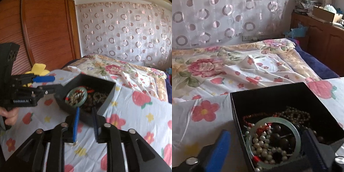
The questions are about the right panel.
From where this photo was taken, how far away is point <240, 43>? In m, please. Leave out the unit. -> 1.994
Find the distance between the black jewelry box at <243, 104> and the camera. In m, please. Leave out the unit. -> 0.223
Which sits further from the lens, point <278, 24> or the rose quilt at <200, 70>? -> point <278, 24>
